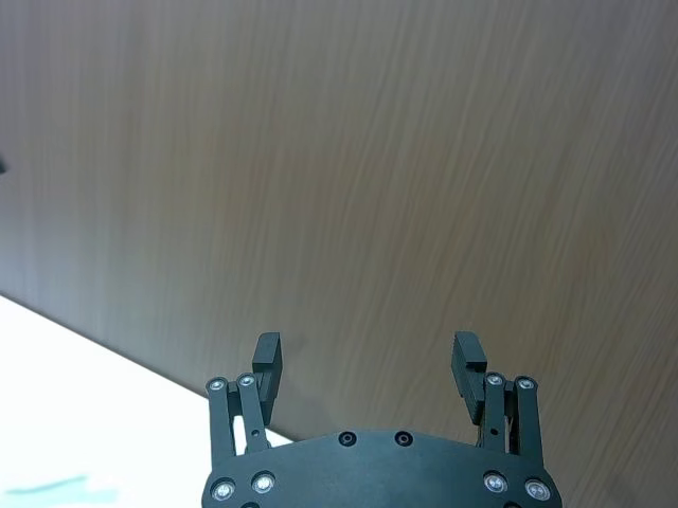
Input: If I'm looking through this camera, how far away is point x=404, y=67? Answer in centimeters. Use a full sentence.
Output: In this image, the depth of point x=404, y=67 is roughly 33.9 centimeters.
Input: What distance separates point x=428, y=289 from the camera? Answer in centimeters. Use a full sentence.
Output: From the lens, point x=428, y=289 is about 38.2 centimeters away.
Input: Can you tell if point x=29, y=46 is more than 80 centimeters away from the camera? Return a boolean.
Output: False
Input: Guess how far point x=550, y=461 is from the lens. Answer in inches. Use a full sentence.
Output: Seen from the camera, point x=550, y=461 lies at a depth of 15.2 inches.
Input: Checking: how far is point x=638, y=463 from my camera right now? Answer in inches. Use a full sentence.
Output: Along the camera's viewing axis, point x=638, y=463 is 14.1 inches out.
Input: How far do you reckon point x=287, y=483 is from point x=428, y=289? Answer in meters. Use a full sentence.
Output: Between point x=287, y=483 and point x=428, y=289, the distance is 0.293 meters.
